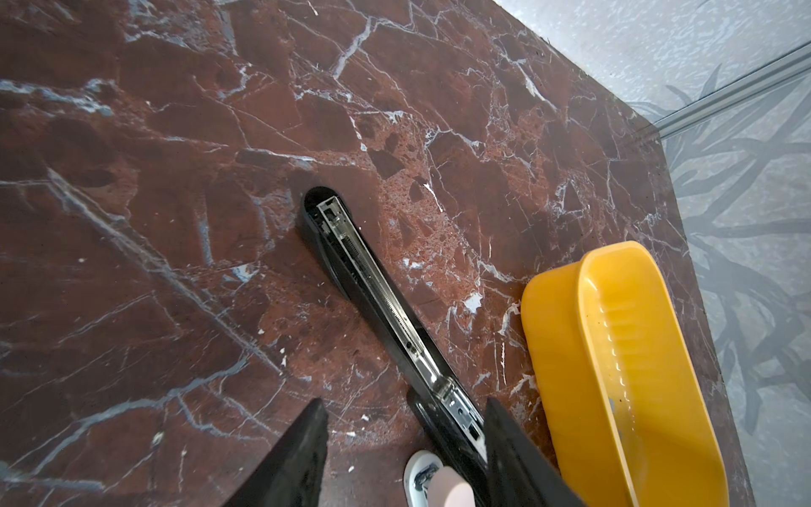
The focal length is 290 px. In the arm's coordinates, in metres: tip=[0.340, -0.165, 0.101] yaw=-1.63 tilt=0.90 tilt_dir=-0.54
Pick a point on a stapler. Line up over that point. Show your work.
Stapler: pixel (381, 298)
Going straight down, the gripper lands at: (324, 386)
Offset right in the picture ~ 0.024 m
Offset up in the picture ~ 0.047 m
Picture right, in the arm's axes = (cos(yaw), sin(yaw)) = (cos(-1.63), sin(-1.63)) = (-0.059, -0.998)
Picture up, in the arm's axes = (-sin(yaw), cos(yaw)) = (0.998, -0.059)
Move = offset right * picture right + offset up * picture up = 0.024 * (-0.059, -0.998) + 0.047 * (0.998, -0.059) = (0.045, -0.027) m
Target = tip + move = (0.340, -0.165) + (0.045, -0.027) = (0.385, -0.192) m
Length of the move = sqrt(0.045**2 + (-0.027)**2) = 0.052 m
Lined up before the move (within 0.02 m)? 0.052 >= 0.02, so no
